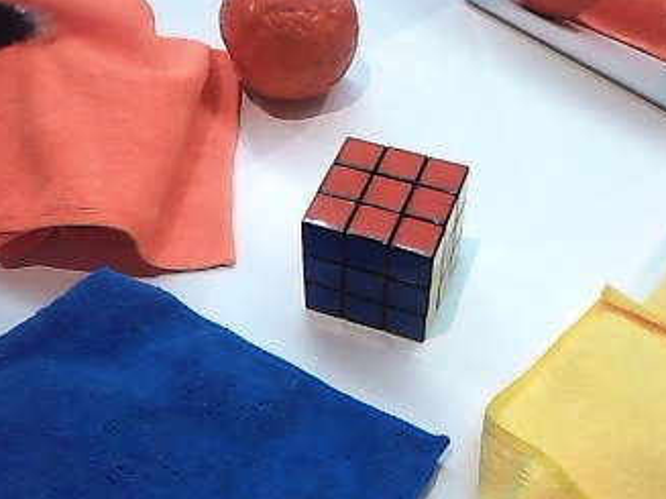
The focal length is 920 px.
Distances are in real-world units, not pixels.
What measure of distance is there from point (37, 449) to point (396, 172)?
177 mm

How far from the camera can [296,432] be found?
36.8 centimetres

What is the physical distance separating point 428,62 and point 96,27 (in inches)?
7.38

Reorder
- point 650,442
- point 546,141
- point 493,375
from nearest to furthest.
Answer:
point 650,442 → point 493,375 → point 546,141

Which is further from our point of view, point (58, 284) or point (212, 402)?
point (58, 284)

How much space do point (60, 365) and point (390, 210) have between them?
143mm

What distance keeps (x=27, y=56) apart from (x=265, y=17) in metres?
0.11

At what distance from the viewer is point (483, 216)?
45.6cm

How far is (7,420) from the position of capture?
339 millimetres

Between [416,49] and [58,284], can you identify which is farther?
[416,49]

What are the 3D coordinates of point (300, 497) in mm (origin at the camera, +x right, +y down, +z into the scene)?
(-12, 92, 345)

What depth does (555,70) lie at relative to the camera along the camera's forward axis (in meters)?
0.53

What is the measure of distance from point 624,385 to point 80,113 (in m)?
0.27

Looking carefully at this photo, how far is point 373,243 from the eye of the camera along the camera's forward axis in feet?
1.22

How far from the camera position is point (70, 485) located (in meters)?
0.33

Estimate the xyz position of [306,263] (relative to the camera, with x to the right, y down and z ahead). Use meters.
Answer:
(-0.011, 0.006, 0.397)

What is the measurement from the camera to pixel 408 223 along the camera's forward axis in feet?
1.23

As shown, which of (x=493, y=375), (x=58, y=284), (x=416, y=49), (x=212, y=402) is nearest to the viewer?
(x=212, y=402)

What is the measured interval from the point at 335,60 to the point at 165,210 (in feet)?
0.39

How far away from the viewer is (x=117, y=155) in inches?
16.68

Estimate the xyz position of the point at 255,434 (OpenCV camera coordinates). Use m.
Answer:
(-0.030, 0.072, 0.363)

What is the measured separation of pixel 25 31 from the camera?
1.490ft

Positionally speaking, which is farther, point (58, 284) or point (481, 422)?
point (58, 284)
